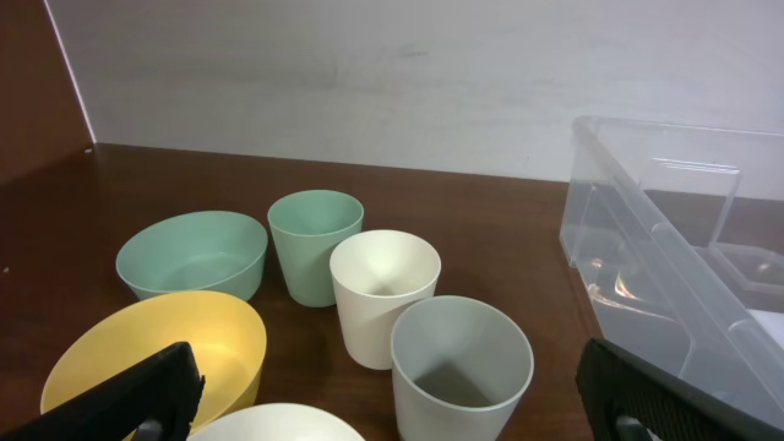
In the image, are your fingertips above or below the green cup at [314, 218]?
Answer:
below
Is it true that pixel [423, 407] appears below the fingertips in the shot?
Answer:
yes
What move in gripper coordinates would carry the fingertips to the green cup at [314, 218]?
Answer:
left by 7.4 cm, down by 8.9 cm, forward by 26.4 cm
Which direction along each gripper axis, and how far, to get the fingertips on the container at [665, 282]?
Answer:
right by 14.7 cm, down by 5.0 cm, forward by 10.5 cm
